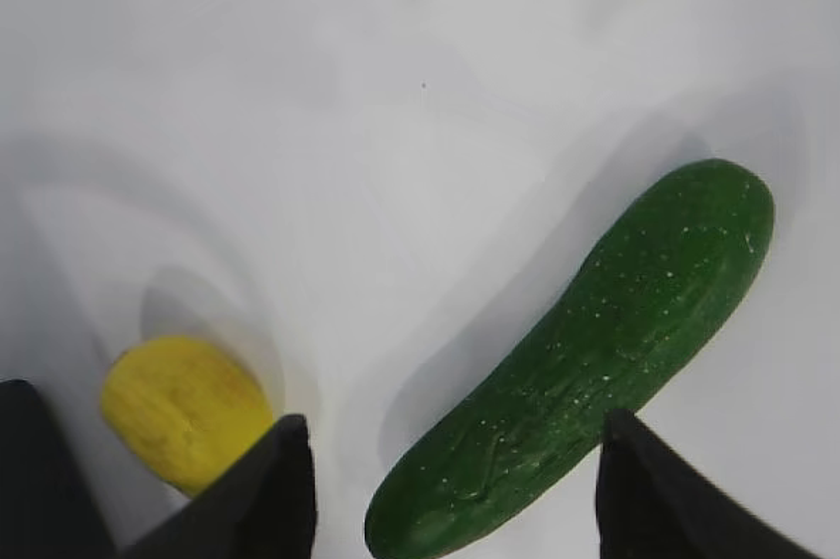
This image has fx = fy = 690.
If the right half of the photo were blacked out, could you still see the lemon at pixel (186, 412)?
Yes.
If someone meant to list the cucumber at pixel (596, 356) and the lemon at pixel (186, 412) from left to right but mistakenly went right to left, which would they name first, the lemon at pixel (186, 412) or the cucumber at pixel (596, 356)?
The cucumber.
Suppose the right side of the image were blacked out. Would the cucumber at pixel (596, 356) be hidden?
Yes.
